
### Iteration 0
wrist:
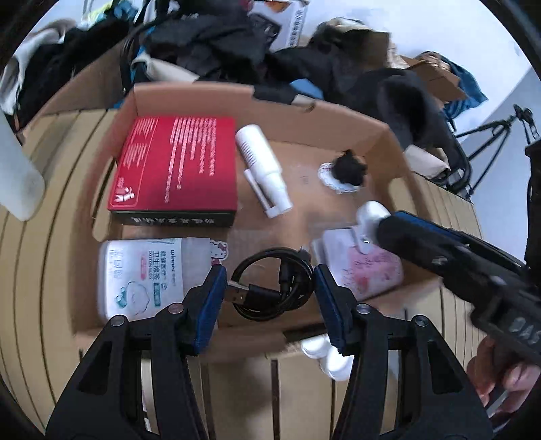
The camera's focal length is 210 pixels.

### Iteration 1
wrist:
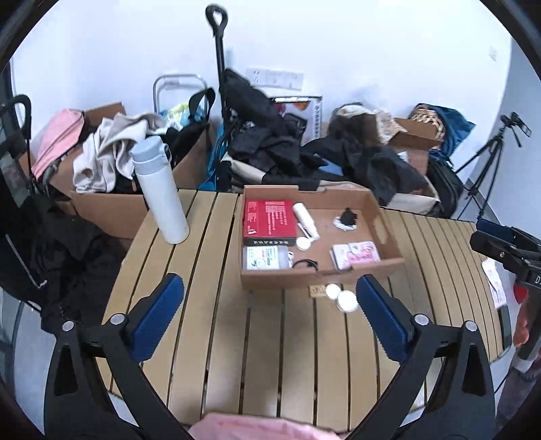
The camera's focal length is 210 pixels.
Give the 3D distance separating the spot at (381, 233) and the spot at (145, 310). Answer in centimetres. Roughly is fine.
47
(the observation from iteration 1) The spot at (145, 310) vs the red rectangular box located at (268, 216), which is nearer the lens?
spot at (145, 310)
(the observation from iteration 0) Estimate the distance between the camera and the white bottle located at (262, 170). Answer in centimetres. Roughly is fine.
19
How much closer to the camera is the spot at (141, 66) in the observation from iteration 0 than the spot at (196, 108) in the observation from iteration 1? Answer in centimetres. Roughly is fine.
40
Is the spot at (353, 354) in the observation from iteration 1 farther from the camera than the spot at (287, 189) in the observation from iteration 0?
yes
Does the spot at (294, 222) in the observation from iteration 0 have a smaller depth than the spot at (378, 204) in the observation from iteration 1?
yes
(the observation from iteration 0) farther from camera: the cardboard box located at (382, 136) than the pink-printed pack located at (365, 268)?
yes
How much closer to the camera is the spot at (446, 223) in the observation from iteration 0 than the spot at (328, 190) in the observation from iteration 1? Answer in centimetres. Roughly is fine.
16
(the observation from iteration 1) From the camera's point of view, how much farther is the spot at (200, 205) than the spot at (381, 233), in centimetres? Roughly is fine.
8
